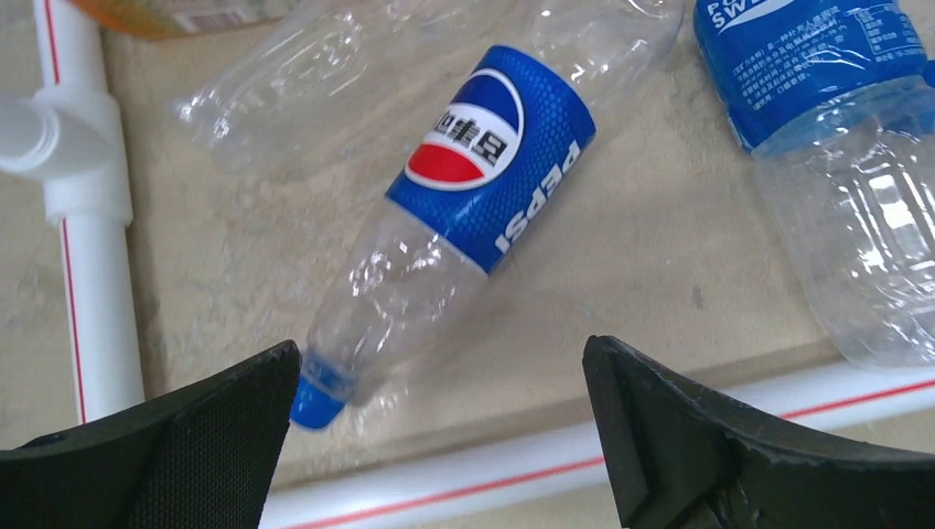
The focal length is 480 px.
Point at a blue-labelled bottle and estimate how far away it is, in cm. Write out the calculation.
Position in the image: (504, 143)
Opposite edges: (412, 155), (520, 234)
Size in the image = sqrt((520 - 412)**2 + (234 - 155)**2) = 134 px
Actual size ~ 5.4 cm
Depth = focal length * actual size / size in the image = 480 * 5.4 / 134 = 19.3 cm
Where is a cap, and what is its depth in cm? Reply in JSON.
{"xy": [316, 408], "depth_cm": 19.3}
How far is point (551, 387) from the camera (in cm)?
22.2
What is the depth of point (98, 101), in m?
0.237
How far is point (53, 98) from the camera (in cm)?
22.0
